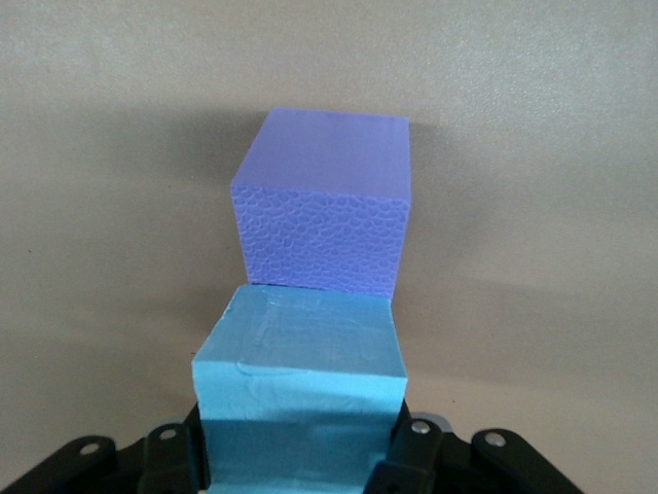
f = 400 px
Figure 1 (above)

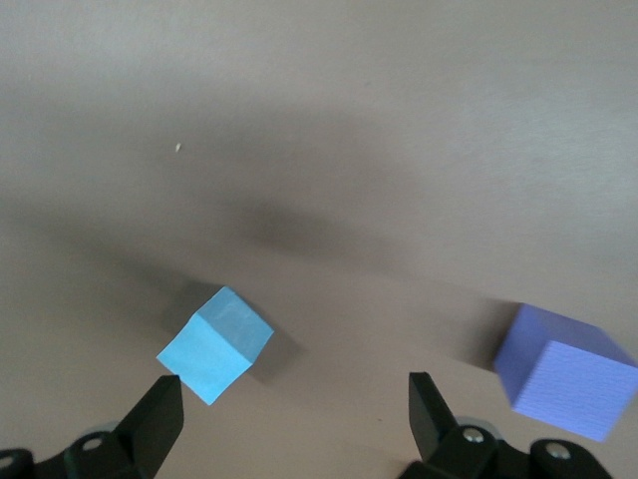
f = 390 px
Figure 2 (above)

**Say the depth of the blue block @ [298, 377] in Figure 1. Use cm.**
10.9

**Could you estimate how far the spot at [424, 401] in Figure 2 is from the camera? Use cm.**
12.6

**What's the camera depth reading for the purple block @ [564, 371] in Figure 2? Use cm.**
25.2

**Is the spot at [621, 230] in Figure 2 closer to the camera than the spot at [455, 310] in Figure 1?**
No

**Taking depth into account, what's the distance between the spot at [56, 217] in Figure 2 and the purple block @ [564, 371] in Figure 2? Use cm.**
44.3

